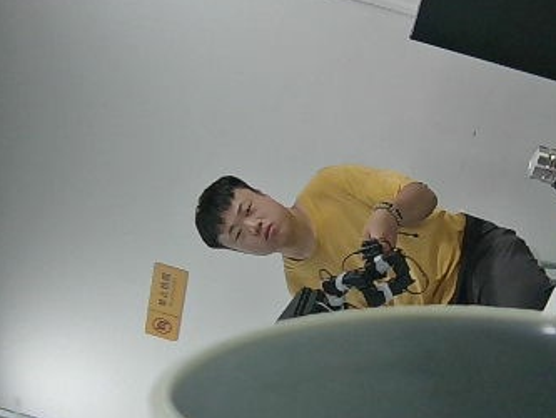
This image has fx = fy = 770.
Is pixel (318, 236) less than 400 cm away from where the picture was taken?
yes
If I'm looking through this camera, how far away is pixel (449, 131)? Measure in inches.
108.8 in
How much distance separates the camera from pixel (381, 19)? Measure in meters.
2.646 m
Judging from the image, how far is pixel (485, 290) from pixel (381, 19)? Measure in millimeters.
1130 mm
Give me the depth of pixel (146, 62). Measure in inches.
113.4 in
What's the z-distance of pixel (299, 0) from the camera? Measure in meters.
2.673 m
